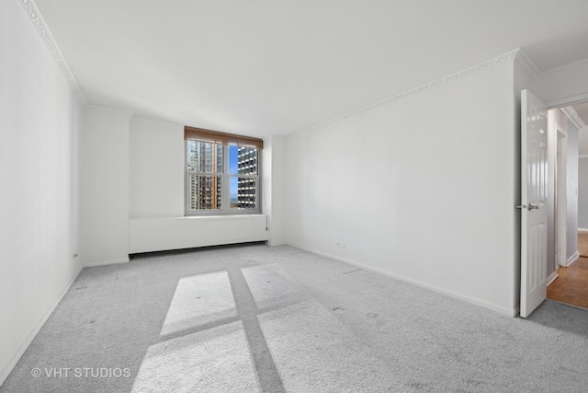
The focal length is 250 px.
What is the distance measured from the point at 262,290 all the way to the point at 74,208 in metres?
2.70

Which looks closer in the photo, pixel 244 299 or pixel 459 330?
pixel 459 330

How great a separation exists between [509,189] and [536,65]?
134 centimetres

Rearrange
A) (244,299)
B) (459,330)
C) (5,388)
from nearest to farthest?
(5,388) < (459,330) < (244,299)

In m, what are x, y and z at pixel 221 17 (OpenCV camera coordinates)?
(-0.55, -1.37, 1.89)

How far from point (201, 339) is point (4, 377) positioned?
109cm

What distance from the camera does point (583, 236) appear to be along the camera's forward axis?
21.7ft

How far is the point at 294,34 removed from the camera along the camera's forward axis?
208cm

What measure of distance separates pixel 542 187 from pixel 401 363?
2483 millimetres

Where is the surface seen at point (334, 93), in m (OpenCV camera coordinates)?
(0.54, -1.36, 3.27)

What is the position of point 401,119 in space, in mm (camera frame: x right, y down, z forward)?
(1406, -1014, 3246)

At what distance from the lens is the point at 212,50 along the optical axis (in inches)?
90.8

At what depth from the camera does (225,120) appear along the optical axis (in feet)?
14.4

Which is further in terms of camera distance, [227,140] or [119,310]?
[227,140]

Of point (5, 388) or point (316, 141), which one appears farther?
point (316, 141)

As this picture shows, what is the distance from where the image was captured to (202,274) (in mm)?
3463

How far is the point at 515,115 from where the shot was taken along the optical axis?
2.31 meters

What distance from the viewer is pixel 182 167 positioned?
192 inches

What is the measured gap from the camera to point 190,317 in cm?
223

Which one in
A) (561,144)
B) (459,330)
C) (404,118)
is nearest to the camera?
(459,330)

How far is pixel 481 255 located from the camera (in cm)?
250

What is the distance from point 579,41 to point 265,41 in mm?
2694

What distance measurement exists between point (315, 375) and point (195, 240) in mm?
3827
